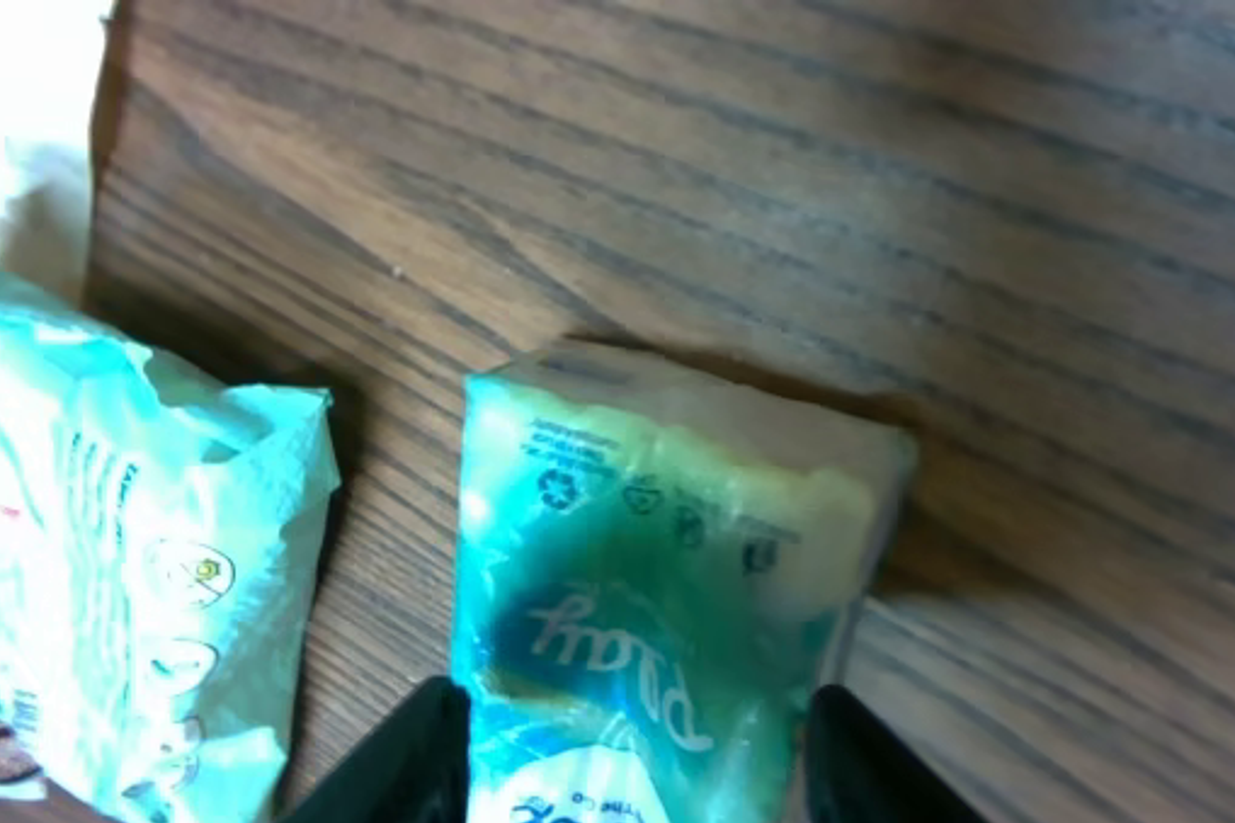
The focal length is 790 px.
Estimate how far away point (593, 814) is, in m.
0.10
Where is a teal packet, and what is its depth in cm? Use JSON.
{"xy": [678, 498], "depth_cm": 8.5}
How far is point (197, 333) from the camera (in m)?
0.14
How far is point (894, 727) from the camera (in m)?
0.12
